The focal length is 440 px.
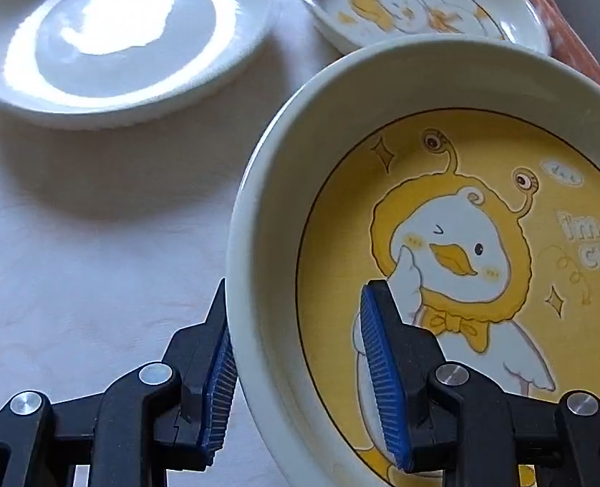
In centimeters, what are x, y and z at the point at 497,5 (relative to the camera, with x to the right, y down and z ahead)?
(14.4, -16.8, 26.1)

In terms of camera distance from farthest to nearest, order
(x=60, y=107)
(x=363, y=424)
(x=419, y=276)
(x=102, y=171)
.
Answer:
(x=102, y=171) > (x=60, y=107) > (x=419, y=276) > (x=363, y=424)

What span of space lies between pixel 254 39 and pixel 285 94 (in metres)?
0.034

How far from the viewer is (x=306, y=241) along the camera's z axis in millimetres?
128

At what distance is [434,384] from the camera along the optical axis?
7.7cm

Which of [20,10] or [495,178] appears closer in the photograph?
[495,178]

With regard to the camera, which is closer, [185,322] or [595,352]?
[595,352]

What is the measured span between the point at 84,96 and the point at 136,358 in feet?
0.448

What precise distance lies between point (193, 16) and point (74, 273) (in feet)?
0.543

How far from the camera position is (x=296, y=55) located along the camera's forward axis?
0.234 metres

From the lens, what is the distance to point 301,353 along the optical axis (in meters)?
0.117

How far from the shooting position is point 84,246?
17.3 centimetres

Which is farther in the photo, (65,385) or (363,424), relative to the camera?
(65,385)

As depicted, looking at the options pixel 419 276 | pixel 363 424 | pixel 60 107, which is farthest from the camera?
pixel 60 107

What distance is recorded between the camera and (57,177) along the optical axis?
182 millimetres

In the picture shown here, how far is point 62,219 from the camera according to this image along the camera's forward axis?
175 mm

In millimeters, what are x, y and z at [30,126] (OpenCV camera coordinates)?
(-138, -55, 189)

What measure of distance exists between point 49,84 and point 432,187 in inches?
7.88

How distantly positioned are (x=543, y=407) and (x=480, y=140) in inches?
4.41

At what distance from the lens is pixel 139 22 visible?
0.226 metres

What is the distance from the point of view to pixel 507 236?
0.474 feet

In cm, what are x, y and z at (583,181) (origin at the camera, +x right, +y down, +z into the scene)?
(11.9, -2.2, 15.7)
